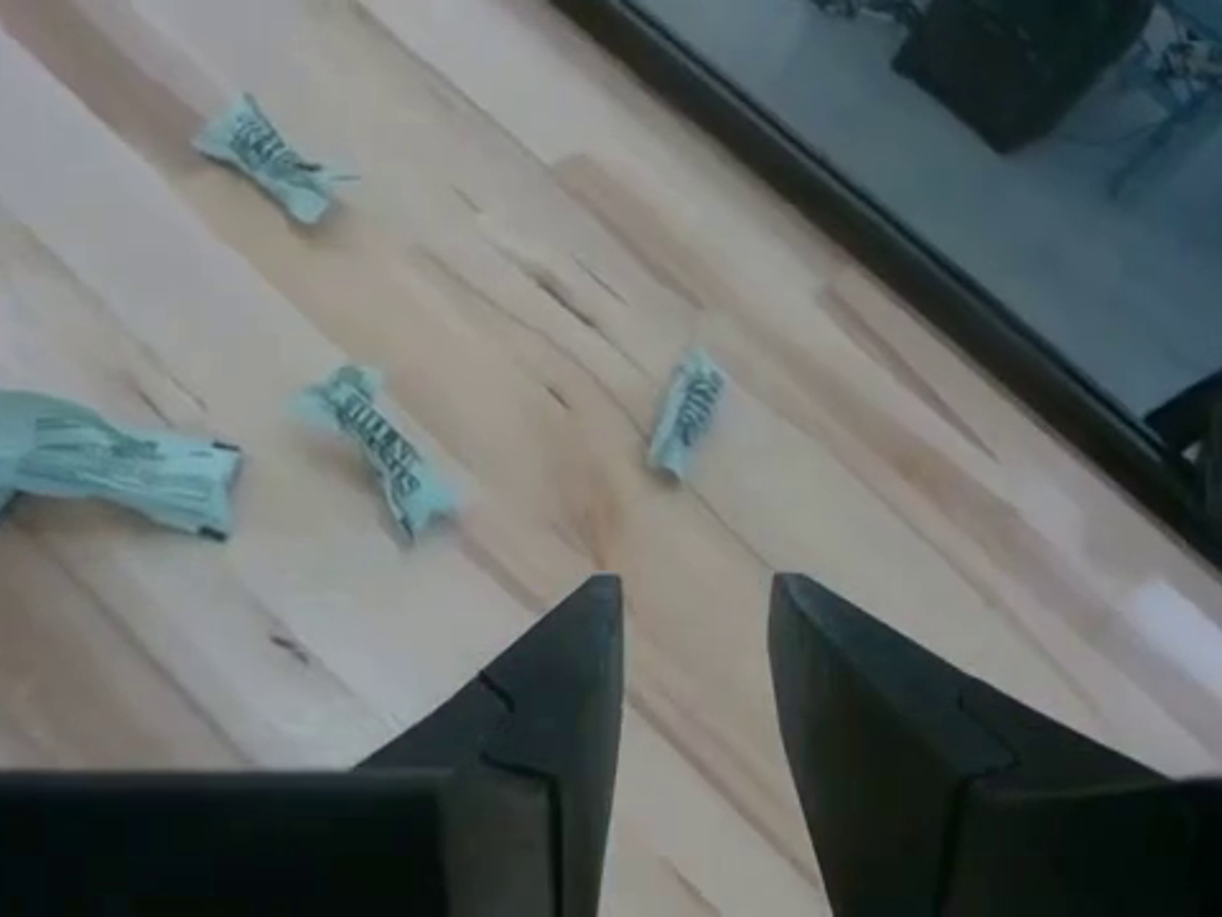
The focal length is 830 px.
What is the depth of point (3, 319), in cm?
22.6
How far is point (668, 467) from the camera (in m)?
0.28
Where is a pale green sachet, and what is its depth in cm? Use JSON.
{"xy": [31, 441], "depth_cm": 19.5}
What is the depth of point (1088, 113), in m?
2.74
